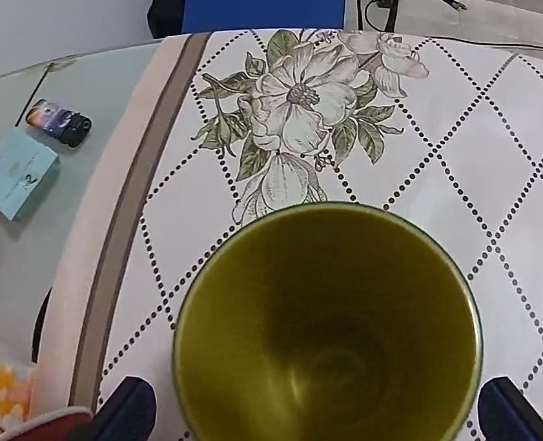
the surface at (x=539, y=101) / the surface at (x=183, y=55) distance: 10.6 inches
depth of the surface at (x=533, y=79): 9.1 inches
camera depth of the surface at (x=61, y=300): 8.7 inches
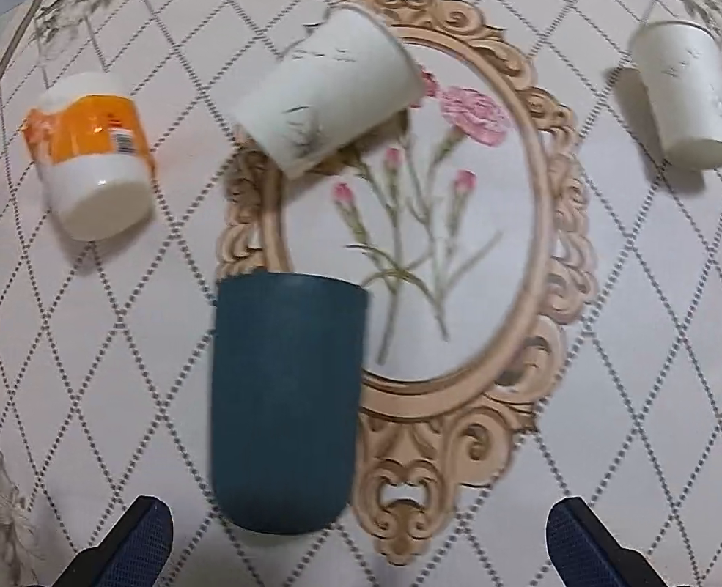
the surface at (x=117, y=175) / the surface at (x=555, y=220) distance: 9.5 inches
depth of the surface at (x=92, y=429): 8.9 inches
camera depth of the surface at (x=522, y=53): 10.4 inches
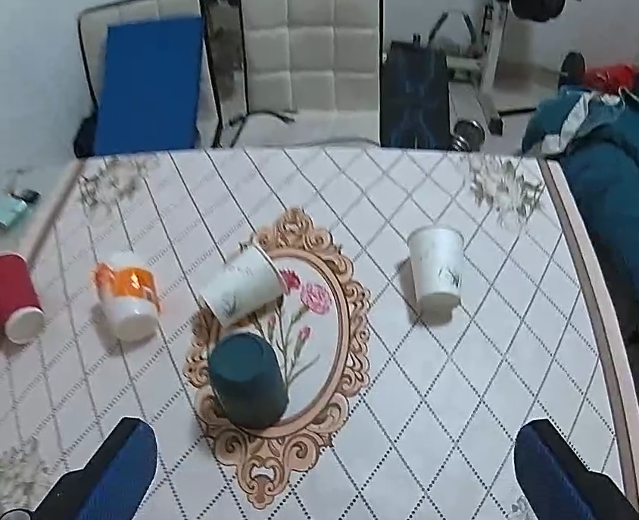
the surface at (x=560, y=289) / the surface at (x=108, y=172) distance: 29.9 inches
depth of the surface at (x=257, y=60): 50.2 inches
camera depth of the surface at (x=123, y=285): 20.7 inches
